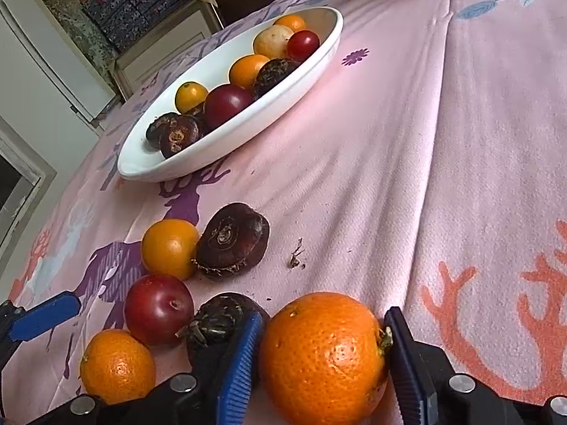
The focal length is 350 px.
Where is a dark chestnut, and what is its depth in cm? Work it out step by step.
Position in the image: (231, 245)
Edge pixels: (215, 278), (252, 208)
Size in the image = sqrt((252 - 215)^2 + (278 - 208)^2) = 79 px
Actual size ≈ 4.1 cm
Depth = focal length * actual size / size in the image = 350 * 4.1 / 79 = 18.2 cm
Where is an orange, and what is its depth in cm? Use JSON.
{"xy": [323, 374], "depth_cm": 9.2}
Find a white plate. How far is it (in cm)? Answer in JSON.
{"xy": [213, 71], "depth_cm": 38.8}
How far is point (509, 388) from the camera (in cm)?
9.2
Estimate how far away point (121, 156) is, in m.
0.307
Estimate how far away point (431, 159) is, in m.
0.164
